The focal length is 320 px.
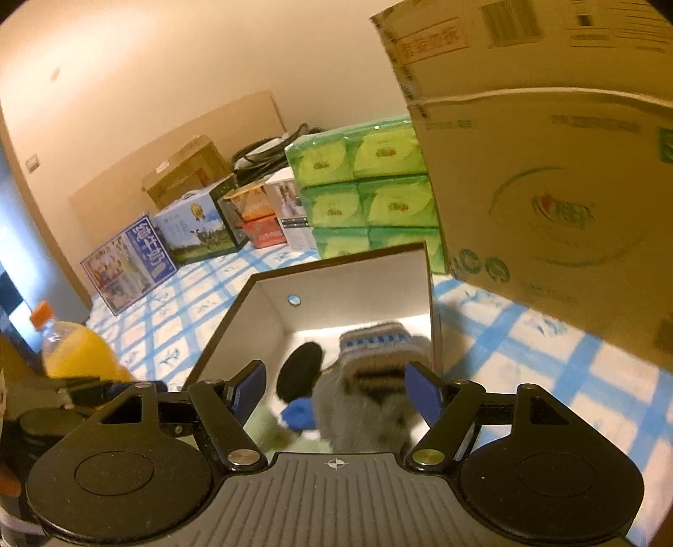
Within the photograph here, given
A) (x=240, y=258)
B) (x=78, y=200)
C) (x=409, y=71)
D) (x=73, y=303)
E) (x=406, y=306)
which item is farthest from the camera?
(x=73, y=303)

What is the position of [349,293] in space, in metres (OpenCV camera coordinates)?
(0.018, 0.005, 0.422)

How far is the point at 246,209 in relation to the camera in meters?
0.782

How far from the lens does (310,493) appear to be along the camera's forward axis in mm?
51

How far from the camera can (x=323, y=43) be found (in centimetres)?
106.0

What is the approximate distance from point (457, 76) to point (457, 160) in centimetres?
10.4

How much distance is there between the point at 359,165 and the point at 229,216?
0.512 meters

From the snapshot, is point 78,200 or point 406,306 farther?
point 78,200

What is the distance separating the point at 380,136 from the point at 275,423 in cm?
41.5

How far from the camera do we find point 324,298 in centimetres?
43.8

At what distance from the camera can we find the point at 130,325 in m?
0.757

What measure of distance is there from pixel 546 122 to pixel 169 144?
1.744m

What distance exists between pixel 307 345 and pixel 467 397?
33.3 cm

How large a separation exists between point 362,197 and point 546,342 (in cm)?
35.0

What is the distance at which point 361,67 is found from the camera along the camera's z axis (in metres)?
1.013

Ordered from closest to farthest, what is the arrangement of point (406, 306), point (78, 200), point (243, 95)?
point (406, 306) → point (78, 200) → point (243, 95)

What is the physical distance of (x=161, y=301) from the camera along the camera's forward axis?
2.624 feet

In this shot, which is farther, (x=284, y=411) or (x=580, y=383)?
(x=284, y=411)

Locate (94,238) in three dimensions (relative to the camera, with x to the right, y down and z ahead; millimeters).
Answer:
(-1322, -276, 1328)

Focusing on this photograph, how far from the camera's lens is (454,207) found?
15.10 inches

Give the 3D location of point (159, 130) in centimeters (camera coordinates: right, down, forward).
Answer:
(-98.2, -87.8, 137.8)

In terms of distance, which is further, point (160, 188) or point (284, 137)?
point (284, 137)

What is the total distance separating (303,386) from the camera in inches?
14.66
